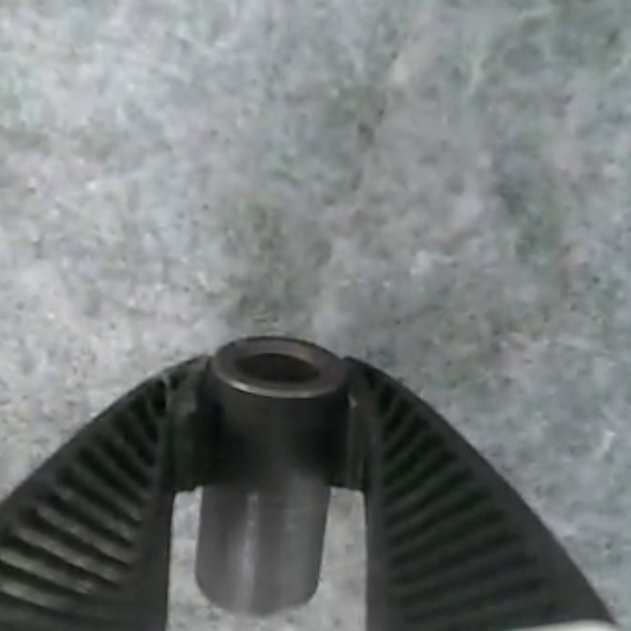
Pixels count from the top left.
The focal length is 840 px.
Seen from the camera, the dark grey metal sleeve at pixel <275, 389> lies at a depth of 11.1 cm.
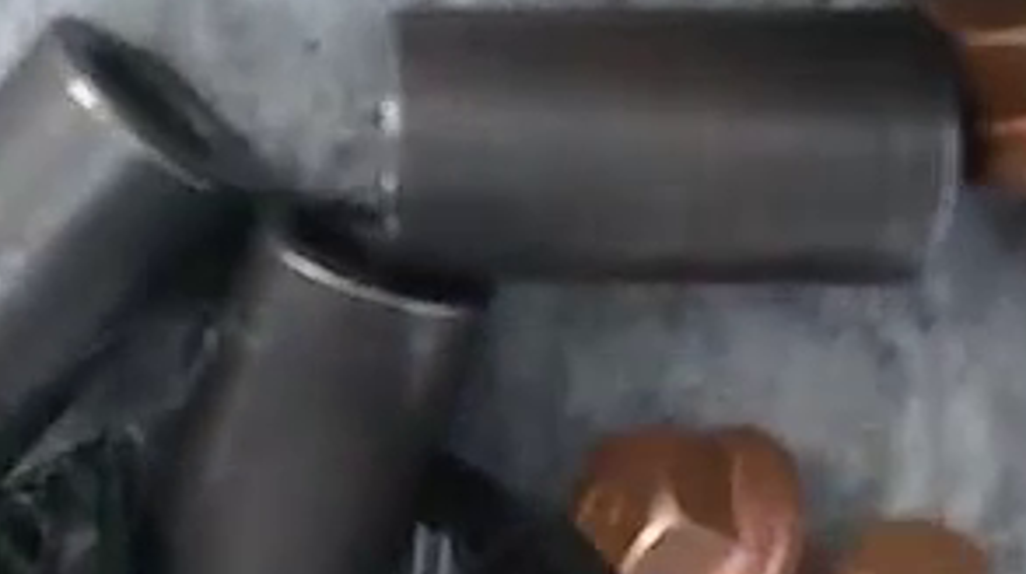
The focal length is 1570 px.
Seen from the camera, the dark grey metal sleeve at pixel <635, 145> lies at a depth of 9.7 cm.
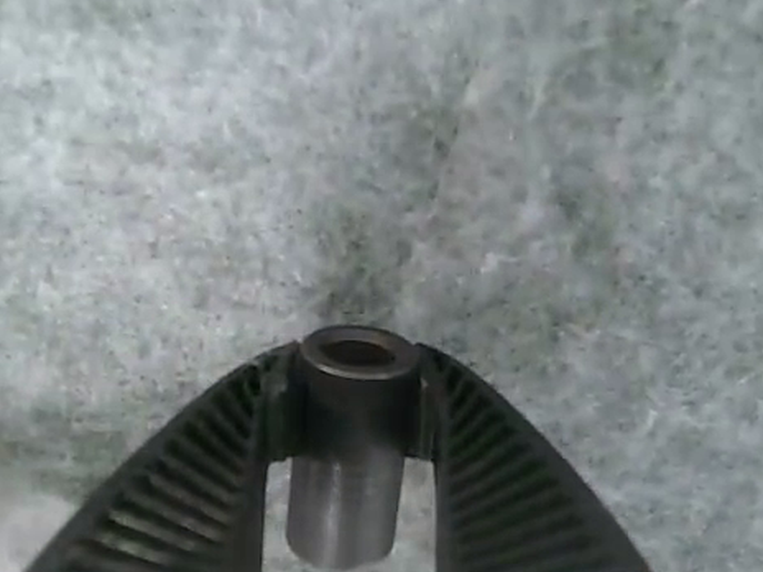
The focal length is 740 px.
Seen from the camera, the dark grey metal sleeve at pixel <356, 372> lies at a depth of 11.0 cm.
